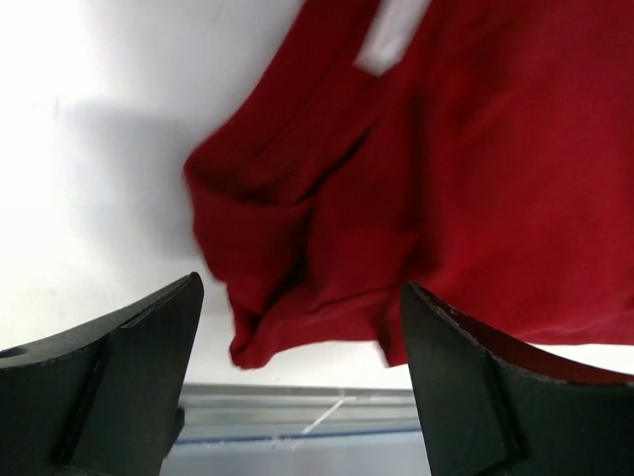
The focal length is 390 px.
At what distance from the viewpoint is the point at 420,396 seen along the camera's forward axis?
12.0 cm

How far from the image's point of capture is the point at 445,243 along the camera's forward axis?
158mm

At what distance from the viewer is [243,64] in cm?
11.2

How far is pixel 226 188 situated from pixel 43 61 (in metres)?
0.06

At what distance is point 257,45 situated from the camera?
4.29 inches

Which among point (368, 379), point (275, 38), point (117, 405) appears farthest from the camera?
point (368, 379)

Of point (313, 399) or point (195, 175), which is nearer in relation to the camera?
point (195, 175)

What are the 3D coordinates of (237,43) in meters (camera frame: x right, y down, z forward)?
(-0.022, -0.055, 0.108)

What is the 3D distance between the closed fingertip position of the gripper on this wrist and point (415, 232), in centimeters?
5.3

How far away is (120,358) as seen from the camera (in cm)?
8.8

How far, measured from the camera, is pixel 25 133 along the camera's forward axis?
0.11 m

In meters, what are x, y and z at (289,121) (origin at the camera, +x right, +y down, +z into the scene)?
(-0.008, -0.039, 0.127)

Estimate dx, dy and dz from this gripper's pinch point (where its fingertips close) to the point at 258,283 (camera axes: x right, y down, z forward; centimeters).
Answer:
(-1.9, 0.0, 1.6)

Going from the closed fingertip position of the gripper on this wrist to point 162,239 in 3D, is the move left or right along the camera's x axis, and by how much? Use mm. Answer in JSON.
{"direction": "left", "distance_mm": 54}

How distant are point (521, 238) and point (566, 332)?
9.1 cm

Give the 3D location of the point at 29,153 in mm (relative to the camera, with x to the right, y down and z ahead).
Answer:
(-88, -27, 118)

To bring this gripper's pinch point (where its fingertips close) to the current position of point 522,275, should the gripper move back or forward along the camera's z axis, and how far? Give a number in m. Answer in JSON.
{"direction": "forward", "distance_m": 0.036}

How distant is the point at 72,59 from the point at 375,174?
10.0 cm

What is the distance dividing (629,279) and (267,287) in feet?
0.59

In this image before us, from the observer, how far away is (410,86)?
0.13 m

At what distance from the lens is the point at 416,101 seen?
0.427ft

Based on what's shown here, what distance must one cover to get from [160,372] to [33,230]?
0.246ft

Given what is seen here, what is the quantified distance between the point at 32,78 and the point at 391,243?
13.1cm

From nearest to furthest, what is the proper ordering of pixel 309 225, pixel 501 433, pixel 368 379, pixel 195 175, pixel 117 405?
1. pixel 501 433
2. pixel 117 405
3. pixel 195 175
4. pixel 309 225
5. pixel 368 379

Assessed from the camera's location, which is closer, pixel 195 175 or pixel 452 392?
pixel 452 392

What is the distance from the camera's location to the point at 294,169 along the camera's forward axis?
13.7 centimetres

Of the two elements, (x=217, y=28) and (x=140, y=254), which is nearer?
(x=217, y=28)
